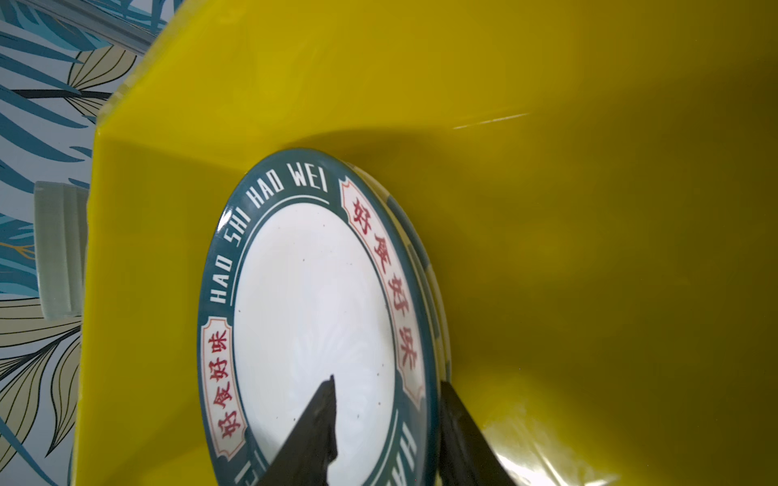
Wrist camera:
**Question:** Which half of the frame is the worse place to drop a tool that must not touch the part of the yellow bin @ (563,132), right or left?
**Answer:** right

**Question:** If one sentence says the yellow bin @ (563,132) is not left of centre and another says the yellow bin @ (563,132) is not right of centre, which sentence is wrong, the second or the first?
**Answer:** the second

